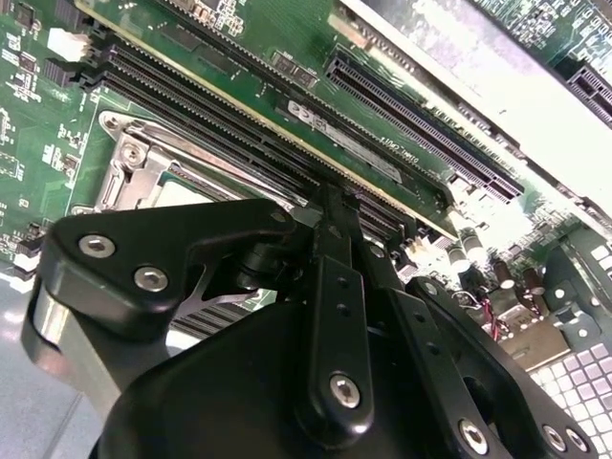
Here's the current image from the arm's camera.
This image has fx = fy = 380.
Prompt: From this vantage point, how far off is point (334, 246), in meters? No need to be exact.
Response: 0.11

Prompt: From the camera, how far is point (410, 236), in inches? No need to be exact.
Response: 6

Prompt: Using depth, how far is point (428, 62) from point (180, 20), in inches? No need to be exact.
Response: 4

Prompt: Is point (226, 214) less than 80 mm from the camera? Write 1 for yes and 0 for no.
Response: 0

